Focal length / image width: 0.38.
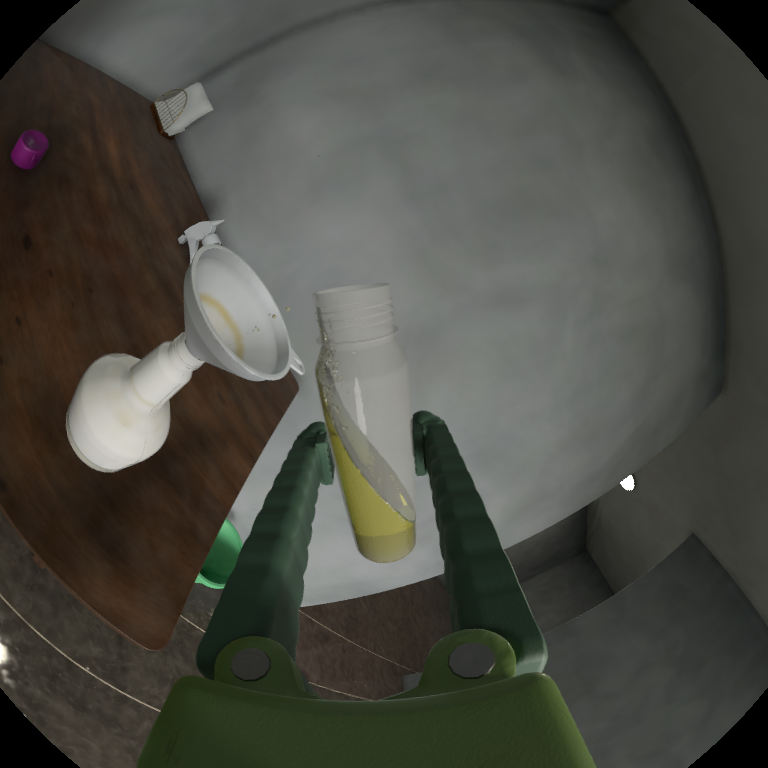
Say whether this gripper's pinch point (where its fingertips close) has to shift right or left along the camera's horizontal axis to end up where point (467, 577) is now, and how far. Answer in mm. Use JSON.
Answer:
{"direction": "right", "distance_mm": 32}

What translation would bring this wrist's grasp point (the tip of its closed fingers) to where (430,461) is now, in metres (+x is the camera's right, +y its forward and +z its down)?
(0.035, -0.069, -0.003)

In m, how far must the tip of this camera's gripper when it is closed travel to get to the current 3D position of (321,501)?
0.816

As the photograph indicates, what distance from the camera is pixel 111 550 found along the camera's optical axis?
0.154 m

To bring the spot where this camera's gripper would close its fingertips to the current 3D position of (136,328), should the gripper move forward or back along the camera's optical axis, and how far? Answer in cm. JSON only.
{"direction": "forward", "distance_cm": 6.8}

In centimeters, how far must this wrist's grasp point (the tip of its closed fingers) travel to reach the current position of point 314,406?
61.2

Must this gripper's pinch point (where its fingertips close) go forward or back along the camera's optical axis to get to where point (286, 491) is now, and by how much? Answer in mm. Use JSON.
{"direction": "back", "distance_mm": 101}

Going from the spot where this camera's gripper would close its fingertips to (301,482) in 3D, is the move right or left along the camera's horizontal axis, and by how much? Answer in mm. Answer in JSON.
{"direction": "left", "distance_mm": 33}

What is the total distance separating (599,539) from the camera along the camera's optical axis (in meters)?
3.400

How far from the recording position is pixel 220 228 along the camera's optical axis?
0.627 m

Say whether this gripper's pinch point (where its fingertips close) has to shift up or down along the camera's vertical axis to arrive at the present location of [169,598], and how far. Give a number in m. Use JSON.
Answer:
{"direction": "down", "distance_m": 0.167}

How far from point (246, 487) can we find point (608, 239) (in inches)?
57.37

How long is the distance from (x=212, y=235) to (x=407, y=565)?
1.299 m

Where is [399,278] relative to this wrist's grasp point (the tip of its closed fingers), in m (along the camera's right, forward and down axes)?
(0.048, 0.472, -0.309)

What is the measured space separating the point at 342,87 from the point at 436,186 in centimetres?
40.4

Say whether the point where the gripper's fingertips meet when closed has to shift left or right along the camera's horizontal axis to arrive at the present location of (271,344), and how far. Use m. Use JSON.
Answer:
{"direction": "left", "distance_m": 0.077}

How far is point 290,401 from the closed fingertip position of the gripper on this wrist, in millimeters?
505

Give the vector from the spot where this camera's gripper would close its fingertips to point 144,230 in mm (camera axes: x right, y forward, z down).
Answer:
(-413, 119, -317)

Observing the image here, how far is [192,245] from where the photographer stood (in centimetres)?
45.4

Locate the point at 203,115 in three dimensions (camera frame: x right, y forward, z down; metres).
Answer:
(-0.529, 0.486, -0.787)
